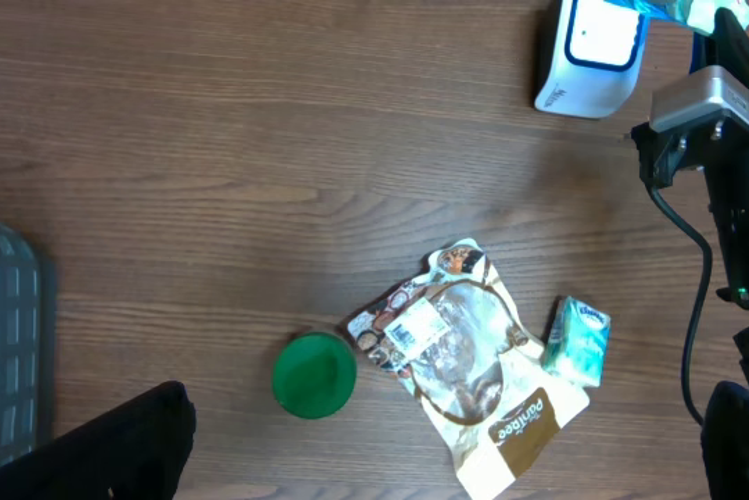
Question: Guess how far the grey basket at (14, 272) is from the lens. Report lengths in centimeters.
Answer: It's 34.5 cm away.

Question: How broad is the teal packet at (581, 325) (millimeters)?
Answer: About 54 mm across.

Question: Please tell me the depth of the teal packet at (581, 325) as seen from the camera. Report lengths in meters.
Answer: Somewhere near 0.435 m.

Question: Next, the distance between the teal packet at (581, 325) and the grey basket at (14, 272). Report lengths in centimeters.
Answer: Approximately 48.2 cm.

